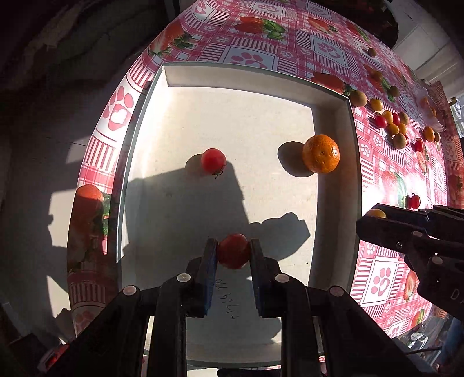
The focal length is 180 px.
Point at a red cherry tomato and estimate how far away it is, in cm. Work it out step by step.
Position in the image: (234, 251)
Edges: (229, 234), (236, 269)
Size in the image = √((236 − 229)² + (269 − 234)²) = 36 px
True size ≈ 2.4 cm
Distance = focal length × true size ÷ size in the image = 180 × 2.4 ÷ 36 = 12.0 cm
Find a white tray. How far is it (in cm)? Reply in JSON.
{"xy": [244, 111], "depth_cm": 17.3}
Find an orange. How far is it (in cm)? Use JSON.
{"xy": [321, 153], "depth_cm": 14.3}
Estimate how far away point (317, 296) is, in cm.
6.8
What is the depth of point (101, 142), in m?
0.131
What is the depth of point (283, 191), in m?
0.167
